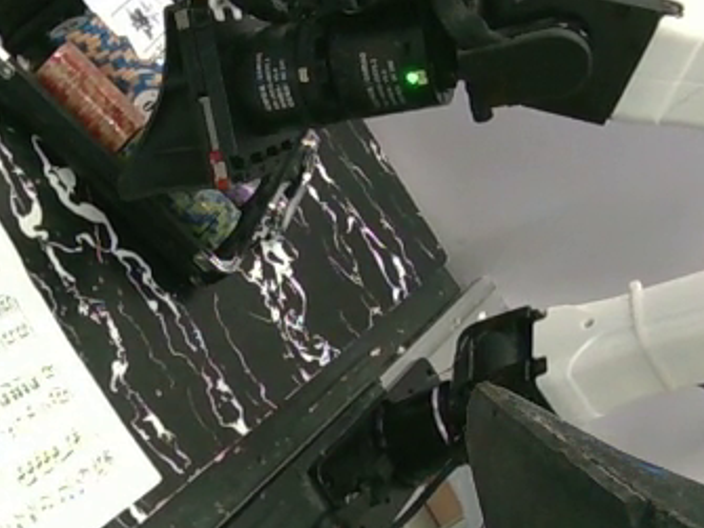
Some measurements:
- Can you tell how far point (606, 114) is from the camera?
(a) 19 cm
(b) 5 cm
(c) 9 cm
(d) 40 cm
- d
- Please tell me whether point (320, 480) or point (658, 47) is farther from the camera.
(a) point (320, 480)
(b) point (658, 47)
- a
- Check the photo: how much farther is point (284, 442) than point (593, 80)?
(a) 17 cm
(b) 7 cm
(c) 27 cm
(d) 11 cm
- a
- Point (694, 7) — depth?
(a) 23 cm
(b) 38 cm
- b
- What distance separates point (13, 160) from the camera?
(a) 10 cm
(b) 5 cm
(c) 22 cm
(d) 48 cm
- d
- If I drew a straight line from point (658, 47) to point (694, 7), how long would it be?
(a) 4 cm
(b) 2 cm
- b
- Using depth, how far is point (593, 80) from point (320, 480)?
(a) 31 cm
(b) 60 cm
(c) 117 cm
- a
